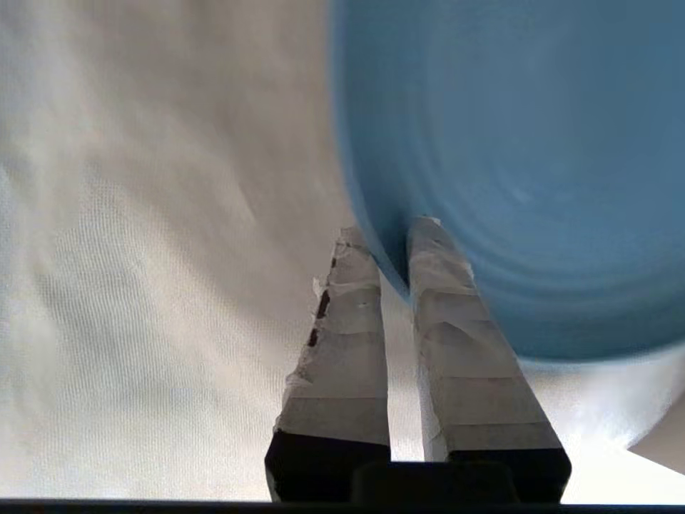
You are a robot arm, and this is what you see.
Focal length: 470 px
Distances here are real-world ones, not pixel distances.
Query: Report the point-to-point distance between point x=648, y=332 and point x=587, y=329.
Result: roughly 2.5 centimetres
Query: Camera-to-point x=478, y=178 range?
Result: roughly 17.1 centimetres
Query: Is distance camera to point x=632, y=121 smaller than 7 centimetres? Yes or no?
Result: no
Query: How far does the camera sit from point x=660, y=151?
Result: roughly 17.6 centimetres
